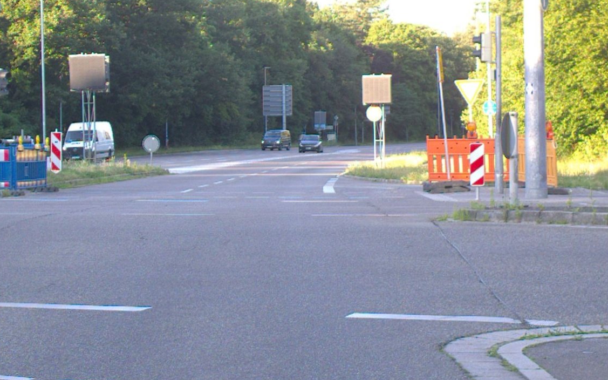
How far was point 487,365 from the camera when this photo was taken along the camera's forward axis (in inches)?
438

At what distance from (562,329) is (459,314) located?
1.01m

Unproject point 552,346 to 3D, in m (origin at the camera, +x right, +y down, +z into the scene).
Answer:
(1.59, 0.99, 11.91)

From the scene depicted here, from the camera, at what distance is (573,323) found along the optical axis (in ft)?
42.7

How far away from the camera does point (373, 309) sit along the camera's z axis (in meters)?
13.8

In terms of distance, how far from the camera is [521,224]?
2342cm

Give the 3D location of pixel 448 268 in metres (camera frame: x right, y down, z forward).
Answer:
(1.31, 0.71, 16.91)

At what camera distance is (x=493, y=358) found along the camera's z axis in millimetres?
11444

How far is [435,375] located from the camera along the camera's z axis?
10.5m

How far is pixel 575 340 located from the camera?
1218 centimetres

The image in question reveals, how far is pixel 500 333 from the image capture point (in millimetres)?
12524

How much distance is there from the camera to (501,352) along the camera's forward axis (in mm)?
11614

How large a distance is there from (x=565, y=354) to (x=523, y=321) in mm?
1415

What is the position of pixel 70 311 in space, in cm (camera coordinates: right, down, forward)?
(-176, 91, 1397)
